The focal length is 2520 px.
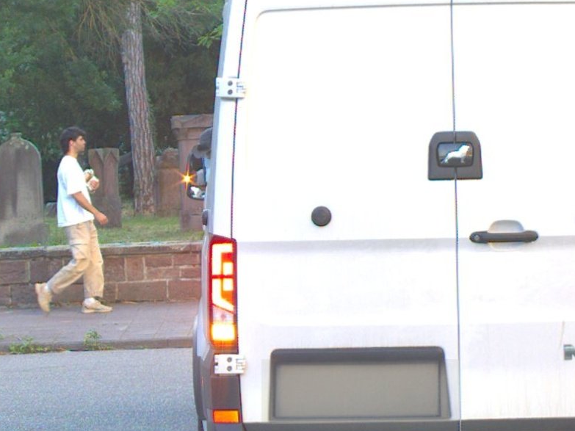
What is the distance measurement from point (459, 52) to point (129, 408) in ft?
23.9

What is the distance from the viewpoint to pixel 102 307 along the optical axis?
25514 mm

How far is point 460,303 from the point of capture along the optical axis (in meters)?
9.42

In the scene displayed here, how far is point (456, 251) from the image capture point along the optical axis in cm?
936

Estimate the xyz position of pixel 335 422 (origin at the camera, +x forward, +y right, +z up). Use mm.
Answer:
(9405, 178, -768)

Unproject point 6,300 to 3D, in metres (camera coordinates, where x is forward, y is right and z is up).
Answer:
(25.87, -2.90, -0.87)

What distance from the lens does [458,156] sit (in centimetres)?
937

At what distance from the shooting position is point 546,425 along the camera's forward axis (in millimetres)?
9422

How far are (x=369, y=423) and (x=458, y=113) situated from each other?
1.19m

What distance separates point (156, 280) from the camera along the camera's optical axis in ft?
84.8

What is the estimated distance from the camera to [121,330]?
2323 cm

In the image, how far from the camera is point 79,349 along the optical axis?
22.4 metres

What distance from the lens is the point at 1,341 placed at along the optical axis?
2278 cm

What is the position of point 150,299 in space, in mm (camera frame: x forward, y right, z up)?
(25792, -1398, -862)
